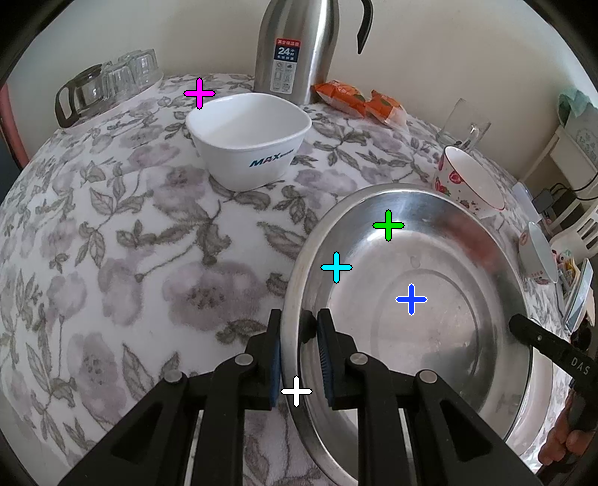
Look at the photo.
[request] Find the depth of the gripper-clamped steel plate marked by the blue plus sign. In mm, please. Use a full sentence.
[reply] From the look of it, the gripper-clamped steel plate marked by the blue plus sign is 159mm from the camera.
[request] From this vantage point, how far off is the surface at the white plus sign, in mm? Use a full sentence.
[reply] The surface at the white plus sign appears at a camera distance of 85mm.
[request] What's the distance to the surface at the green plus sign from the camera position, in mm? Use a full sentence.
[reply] The surface at the green plus sign is at a depth of 174mm.
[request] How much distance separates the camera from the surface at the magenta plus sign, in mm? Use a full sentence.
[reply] The depth of the surface at the magenta plus sign is 313mm.
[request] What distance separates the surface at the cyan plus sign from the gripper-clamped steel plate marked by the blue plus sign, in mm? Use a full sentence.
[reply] The vector from the surface at the cyan plus sign to the gripper-clamped steel plate marked by the blue plus sign has a length of 67mm.
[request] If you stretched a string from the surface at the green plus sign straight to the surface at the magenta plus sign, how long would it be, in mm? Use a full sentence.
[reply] The actual distance between the surface at the green plus sign and the surface at the magenta plus sign is close to 399mm.
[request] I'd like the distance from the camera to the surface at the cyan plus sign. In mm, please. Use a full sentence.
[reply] From the viewpoint of this photo, the surface at the cyan plus sign is 151mm away.
